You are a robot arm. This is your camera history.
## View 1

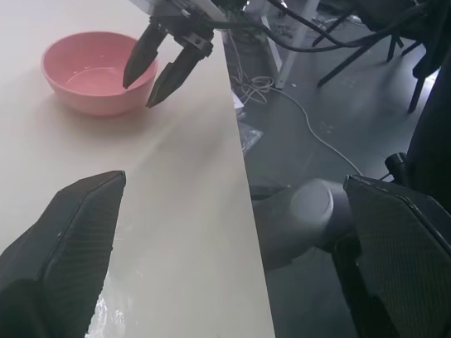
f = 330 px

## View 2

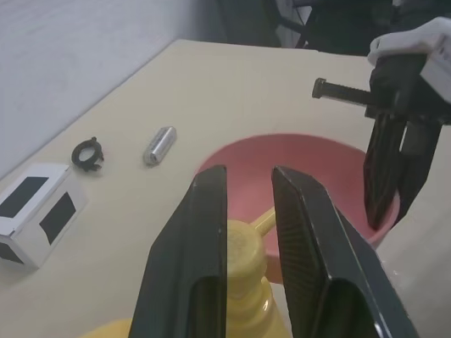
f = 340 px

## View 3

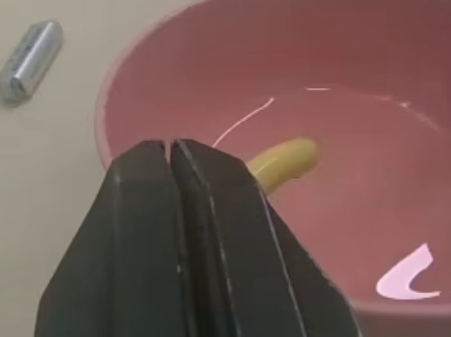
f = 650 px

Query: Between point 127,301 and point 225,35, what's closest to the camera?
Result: point 127,301
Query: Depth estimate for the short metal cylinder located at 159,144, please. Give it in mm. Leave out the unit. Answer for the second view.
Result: 480
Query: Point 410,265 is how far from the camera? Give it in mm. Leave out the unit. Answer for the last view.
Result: 201
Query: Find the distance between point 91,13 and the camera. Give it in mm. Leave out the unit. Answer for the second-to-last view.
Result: 643
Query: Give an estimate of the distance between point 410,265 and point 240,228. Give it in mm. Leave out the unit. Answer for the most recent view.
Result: 141
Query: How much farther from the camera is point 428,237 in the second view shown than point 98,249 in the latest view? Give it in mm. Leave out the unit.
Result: 269
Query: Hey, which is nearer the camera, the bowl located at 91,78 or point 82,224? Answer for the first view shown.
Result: point 82,224
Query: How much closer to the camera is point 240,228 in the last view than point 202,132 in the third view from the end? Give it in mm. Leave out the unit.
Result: 346
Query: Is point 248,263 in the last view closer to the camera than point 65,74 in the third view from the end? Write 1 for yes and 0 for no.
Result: 1
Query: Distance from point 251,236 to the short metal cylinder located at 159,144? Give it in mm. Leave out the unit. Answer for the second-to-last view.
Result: 386
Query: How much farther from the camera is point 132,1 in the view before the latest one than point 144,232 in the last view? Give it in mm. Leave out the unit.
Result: 653
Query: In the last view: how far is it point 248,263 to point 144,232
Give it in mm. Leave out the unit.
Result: 12
